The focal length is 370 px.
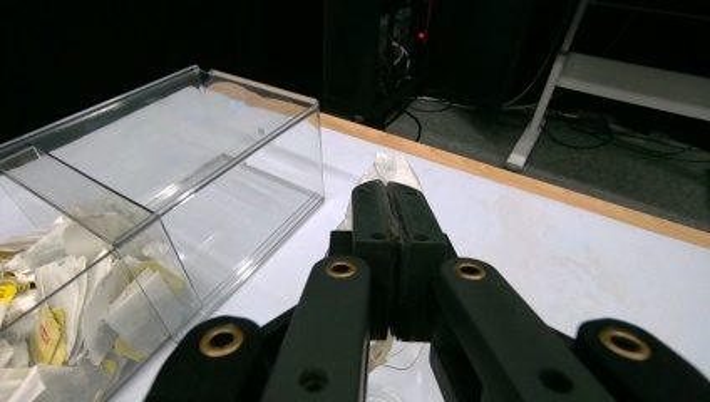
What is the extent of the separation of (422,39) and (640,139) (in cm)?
118.2

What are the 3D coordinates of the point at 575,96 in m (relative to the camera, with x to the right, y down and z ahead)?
(1.221, -0.578, 2.001)

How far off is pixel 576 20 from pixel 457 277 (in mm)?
1678

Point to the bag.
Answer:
[389, 171]

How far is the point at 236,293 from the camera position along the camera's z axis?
0.29m

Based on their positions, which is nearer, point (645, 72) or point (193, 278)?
point (193, 278)

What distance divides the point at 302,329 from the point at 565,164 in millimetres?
1820

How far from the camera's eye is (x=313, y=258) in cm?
32.2

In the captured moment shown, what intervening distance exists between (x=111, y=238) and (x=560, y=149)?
1.87 metres

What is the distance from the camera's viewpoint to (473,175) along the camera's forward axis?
0.42 metres

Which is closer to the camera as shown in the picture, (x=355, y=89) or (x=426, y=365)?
(x=426, y=365)

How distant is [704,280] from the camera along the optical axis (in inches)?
12.15

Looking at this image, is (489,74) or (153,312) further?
(489,74)

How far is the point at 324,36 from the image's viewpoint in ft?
4.78

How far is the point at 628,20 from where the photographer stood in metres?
1.54

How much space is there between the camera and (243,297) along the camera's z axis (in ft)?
0.96

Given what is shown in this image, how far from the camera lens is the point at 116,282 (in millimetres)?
200

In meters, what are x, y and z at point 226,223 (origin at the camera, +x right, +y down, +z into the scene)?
(-0.093, 0.017, 0.264)
